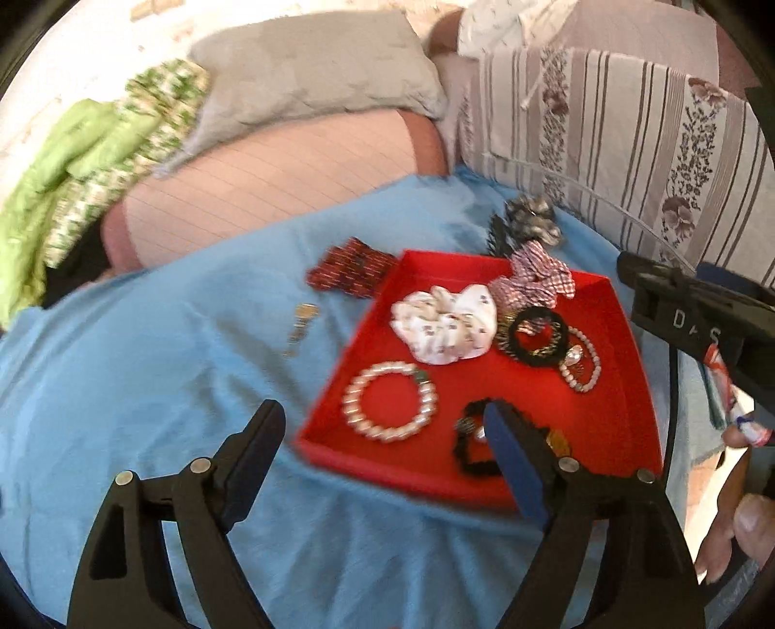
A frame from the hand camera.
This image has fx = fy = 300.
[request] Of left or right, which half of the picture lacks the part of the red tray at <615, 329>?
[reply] left
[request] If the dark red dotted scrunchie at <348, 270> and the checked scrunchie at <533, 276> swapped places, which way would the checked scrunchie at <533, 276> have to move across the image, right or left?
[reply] left
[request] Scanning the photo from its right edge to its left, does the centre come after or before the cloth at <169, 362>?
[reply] before
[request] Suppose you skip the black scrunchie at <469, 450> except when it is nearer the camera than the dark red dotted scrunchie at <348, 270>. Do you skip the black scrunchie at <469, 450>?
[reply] no
